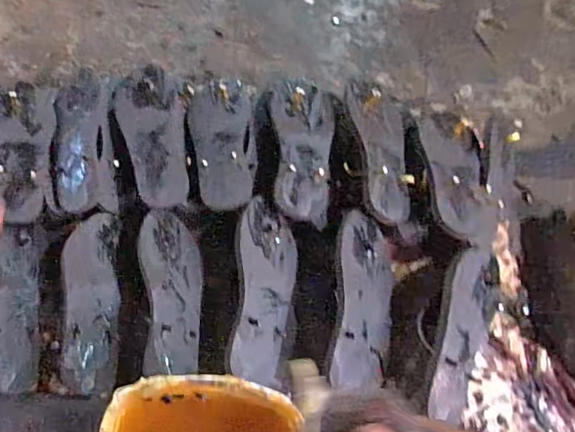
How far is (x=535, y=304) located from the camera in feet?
2.299

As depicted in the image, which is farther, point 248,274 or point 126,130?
point 126,130

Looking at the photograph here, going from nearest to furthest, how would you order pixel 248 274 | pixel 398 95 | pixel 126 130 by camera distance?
pixel 248 274, pixel 126 130, pixel 398 95

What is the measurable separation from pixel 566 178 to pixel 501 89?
191 mm

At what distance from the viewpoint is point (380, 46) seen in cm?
94.7

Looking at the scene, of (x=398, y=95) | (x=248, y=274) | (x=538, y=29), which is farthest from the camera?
(x=538, y=29)

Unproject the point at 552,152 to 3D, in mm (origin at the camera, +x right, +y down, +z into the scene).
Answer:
(411, -98, 890)

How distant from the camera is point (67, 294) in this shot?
0.552m

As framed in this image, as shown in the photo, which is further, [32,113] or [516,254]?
[516,254]

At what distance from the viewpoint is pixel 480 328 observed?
656mm

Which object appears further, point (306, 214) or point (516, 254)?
point (516, 254)

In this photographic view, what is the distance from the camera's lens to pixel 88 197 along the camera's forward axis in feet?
2.057

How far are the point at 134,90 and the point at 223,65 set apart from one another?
0.220 metres

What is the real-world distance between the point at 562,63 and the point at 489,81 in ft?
0.549

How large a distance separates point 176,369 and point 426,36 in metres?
0.763

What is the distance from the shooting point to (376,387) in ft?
1.991

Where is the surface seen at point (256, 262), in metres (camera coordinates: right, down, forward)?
(-0.045, 0.061, 0.624)

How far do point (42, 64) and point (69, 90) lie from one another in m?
0.198

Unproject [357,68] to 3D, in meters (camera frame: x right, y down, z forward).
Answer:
(0.112, -0.259, 0.915)

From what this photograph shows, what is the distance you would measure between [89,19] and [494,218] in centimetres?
77.2

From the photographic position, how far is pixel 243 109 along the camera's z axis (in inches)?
28.76

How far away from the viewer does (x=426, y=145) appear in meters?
0.737

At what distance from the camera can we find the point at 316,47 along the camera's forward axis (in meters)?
0.929
